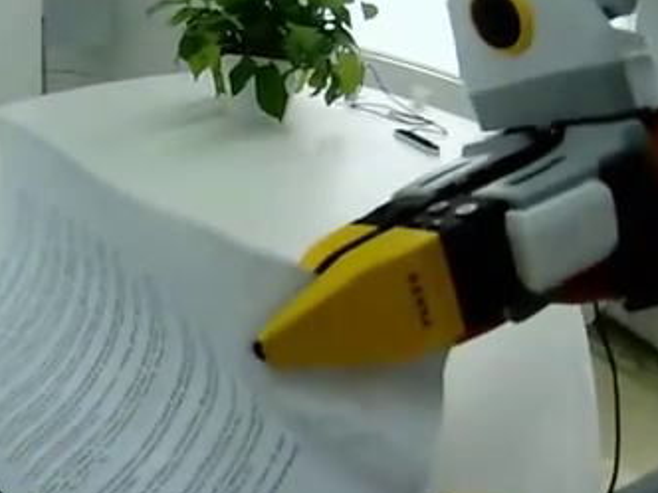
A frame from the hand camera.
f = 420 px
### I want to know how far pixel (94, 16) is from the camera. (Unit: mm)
2417

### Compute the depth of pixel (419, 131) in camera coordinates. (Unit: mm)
1074

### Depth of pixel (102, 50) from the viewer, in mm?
2575

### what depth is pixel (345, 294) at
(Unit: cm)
9.3

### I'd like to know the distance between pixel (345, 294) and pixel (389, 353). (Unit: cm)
1.8

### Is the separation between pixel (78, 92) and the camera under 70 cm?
no

